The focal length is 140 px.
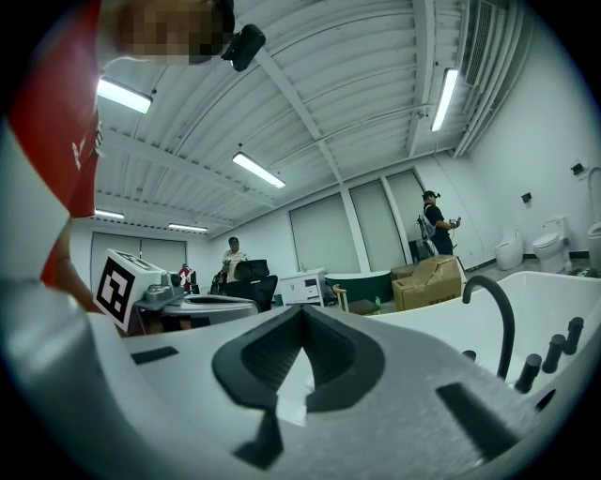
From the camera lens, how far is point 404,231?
2.615 metres

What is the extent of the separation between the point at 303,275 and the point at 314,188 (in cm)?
212.6

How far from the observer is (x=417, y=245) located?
8.150 ft

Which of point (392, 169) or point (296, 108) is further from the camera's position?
point (392, 169)

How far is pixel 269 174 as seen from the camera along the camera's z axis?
235.6 cm

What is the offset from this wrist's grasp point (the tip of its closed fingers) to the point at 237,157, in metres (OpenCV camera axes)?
(-0.913, -1.198, 1.681)

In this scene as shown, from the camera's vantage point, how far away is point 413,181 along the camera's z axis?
2615mm

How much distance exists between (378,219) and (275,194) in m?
2.686

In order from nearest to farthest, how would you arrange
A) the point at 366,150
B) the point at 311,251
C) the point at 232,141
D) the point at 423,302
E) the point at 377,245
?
the point at 423,302 → the point at 232,141 → the point at 366,150 → the point at 377,245 → the point at 311,251

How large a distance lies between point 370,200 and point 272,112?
8.935ft

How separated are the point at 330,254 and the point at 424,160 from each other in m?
3.244

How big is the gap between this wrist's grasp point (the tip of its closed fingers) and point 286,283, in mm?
3339

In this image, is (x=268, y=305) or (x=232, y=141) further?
(x=232, y=141)

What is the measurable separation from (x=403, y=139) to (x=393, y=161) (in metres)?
0.541

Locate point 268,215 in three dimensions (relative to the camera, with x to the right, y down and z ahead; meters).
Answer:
(-1.029, -0.692, 4.344)

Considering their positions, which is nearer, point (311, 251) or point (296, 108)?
point (296, 108)

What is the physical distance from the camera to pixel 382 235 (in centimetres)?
293.7

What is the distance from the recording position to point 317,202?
3725 millimetres

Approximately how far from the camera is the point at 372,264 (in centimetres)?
298.2

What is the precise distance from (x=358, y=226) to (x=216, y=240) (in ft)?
17.561

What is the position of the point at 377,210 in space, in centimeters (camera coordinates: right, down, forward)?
(179.7, -62.4, 303.9)

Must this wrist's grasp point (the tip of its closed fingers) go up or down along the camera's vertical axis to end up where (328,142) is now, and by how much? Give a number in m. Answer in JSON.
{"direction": "up", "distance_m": 1.731}

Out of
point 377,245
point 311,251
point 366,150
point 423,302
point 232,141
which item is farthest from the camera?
point 311,251

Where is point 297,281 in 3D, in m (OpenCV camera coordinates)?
(-0.084, 1.011, 3.113)

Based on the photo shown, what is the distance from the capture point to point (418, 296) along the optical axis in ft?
4.156

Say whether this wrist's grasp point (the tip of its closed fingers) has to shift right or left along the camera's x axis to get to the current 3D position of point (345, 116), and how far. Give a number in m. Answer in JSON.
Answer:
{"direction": "right", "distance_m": 0.674}

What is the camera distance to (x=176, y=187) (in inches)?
93.98
